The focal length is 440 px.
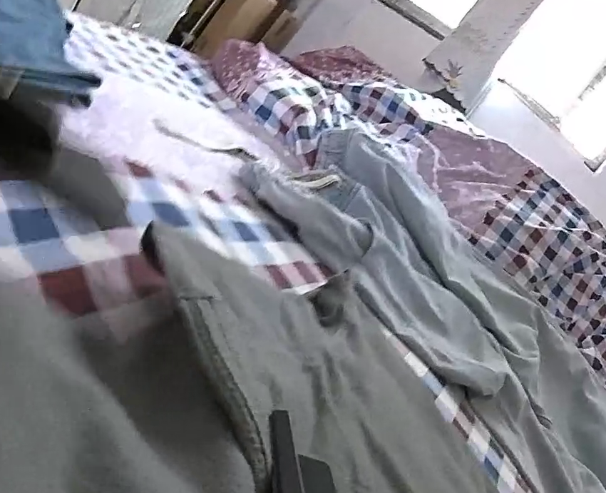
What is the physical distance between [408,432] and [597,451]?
541mm

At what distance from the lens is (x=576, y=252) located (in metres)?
0.782

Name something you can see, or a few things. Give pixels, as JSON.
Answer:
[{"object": "grey garment", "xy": [94, 457]}, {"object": "pale blue-grey garment", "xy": [479, 314]}]

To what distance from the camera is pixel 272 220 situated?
1.401 ft

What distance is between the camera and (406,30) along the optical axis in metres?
1.368

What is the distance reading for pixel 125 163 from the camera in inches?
11.04

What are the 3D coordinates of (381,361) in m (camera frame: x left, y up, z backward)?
(-0.053, -0.074, -0.278)

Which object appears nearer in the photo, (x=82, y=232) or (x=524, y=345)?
(x=82, y=232)

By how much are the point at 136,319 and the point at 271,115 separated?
1.936 feet

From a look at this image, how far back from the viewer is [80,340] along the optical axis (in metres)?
0.154

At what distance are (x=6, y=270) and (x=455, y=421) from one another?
14.49 inches

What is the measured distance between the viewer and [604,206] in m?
1.115

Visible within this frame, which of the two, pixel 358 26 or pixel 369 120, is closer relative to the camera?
pixel 369 120

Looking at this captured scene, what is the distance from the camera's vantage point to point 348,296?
31.0 cm

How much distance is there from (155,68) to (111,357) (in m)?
0.600

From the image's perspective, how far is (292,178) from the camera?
61.7 cm

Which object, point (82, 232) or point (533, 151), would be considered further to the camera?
point (533, 151)

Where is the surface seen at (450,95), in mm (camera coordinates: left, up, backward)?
(-437, 451, -1189)
